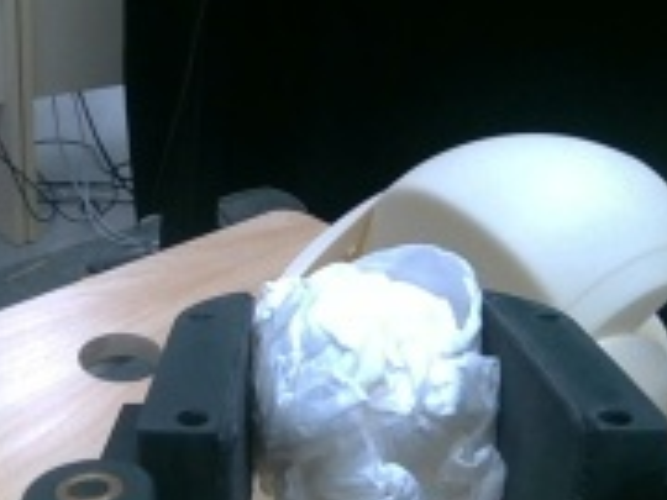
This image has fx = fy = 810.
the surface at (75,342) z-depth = 47 centimeters
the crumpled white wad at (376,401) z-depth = 9 centimeters
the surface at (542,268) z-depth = 22 centimeters
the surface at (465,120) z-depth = 128 centimeters
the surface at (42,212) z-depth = 183 centimeters
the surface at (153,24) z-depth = 150 centimeters
